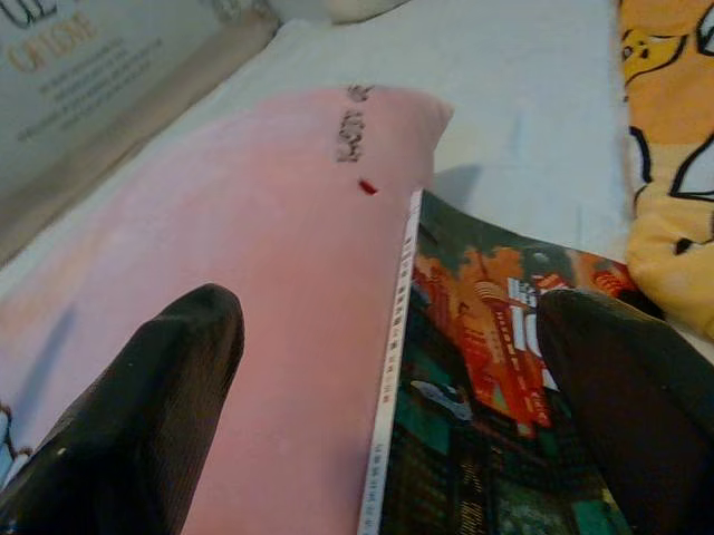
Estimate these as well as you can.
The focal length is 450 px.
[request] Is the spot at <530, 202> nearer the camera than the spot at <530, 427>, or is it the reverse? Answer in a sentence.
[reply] The closer one is the spot at <530, 427>.
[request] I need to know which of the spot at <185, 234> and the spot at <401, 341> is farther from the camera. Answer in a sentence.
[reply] The spot at <185, 234> is the more distant one.
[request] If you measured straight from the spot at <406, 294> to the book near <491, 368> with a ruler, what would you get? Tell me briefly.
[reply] Best guess: 0.045 m.
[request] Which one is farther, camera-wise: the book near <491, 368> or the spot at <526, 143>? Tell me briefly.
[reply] Probably the spot at <526, 143>.
